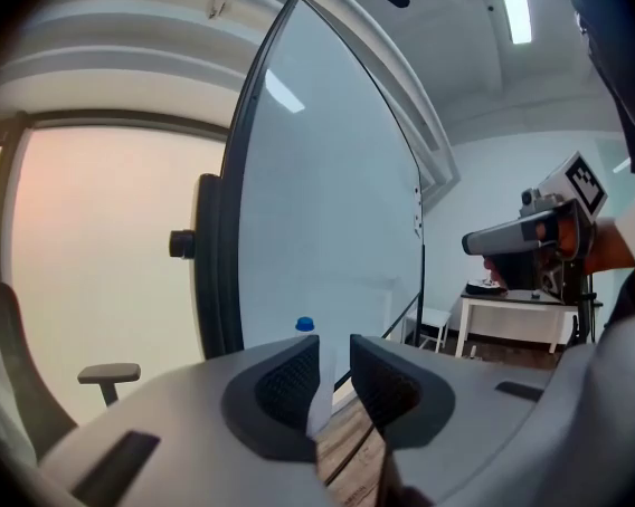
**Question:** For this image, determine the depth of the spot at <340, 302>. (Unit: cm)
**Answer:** It's about 29.0 cm away.

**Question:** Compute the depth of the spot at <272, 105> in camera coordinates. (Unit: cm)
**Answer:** That's 17.3 cm.

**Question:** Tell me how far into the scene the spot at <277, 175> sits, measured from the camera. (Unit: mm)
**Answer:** I'd estimate 190 mm.

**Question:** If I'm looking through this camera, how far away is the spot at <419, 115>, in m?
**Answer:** It's about 1.845 m away.

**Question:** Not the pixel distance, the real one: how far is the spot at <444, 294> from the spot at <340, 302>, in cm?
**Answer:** roughly 215.0 cm

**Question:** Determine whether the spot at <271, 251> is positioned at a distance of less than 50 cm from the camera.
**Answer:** Yes.

